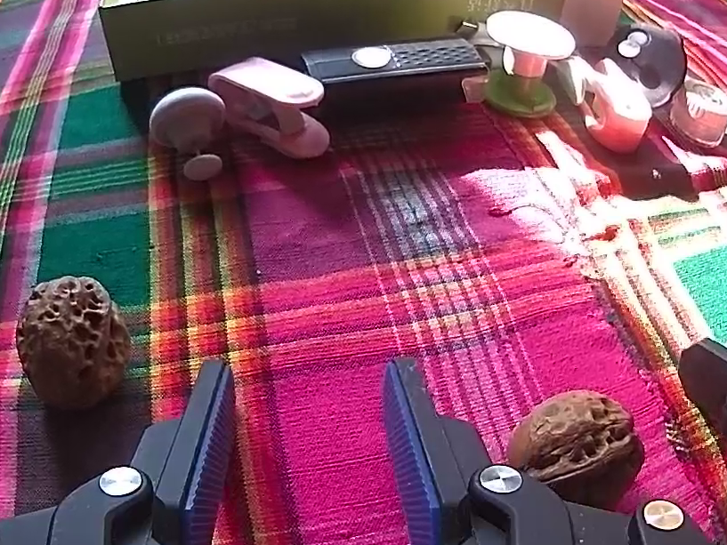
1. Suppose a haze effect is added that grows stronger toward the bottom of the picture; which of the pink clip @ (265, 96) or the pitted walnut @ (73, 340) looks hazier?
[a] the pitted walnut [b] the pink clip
[a]
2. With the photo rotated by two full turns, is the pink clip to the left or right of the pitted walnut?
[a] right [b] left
[a]
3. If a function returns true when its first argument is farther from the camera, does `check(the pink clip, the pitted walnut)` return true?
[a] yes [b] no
[a]
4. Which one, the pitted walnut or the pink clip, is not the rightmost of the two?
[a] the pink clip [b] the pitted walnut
[b]
